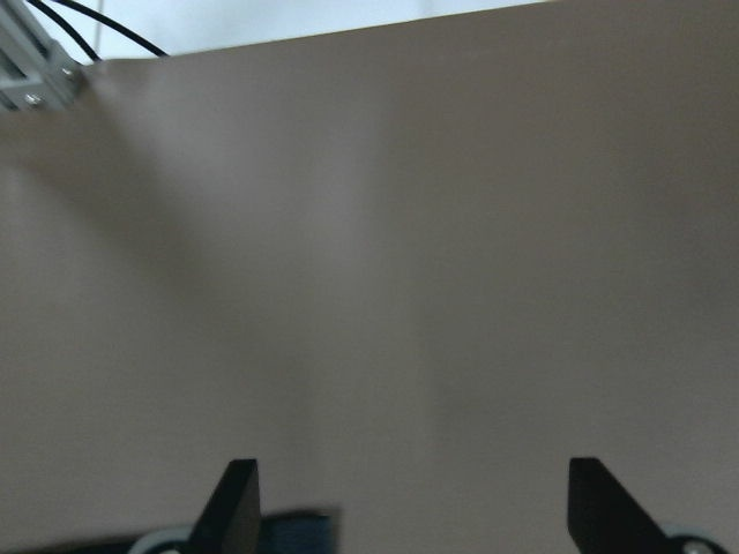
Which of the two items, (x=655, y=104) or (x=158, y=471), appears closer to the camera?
(x=158, y=471)

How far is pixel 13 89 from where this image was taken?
288 mm

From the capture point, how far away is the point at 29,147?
1.004 ft

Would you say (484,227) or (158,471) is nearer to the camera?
(158,471)

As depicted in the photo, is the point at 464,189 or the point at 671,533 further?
the point at 464,189

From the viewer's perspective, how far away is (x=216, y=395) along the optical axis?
0.836 ft

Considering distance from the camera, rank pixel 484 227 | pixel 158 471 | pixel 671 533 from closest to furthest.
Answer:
pixel 671 533, pixel 158 471, pixel 484 227

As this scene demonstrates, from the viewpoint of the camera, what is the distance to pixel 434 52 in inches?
12.24

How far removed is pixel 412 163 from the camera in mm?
290

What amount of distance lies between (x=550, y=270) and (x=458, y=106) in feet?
0.350

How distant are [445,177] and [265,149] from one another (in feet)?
0.335

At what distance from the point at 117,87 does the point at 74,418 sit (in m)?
0.192

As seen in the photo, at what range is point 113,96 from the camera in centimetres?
31.7

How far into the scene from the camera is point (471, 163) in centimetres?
28.7

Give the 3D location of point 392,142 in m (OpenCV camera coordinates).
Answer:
(0.012, -0.074, 0.296)

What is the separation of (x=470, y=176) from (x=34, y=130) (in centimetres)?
25.2

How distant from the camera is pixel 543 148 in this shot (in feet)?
0.937

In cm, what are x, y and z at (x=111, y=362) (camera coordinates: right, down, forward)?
(-12.8, 4.3, 26.3)

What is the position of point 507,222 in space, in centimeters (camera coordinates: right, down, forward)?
(7.0, -2.7, 27.3)

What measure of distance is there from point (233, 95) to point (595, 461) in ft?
0.892

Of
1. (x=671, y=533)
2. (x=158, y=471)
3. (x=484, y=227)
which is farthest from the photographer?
(x=484, y=227)

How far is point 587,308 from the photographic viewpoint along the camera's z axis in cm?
25.4
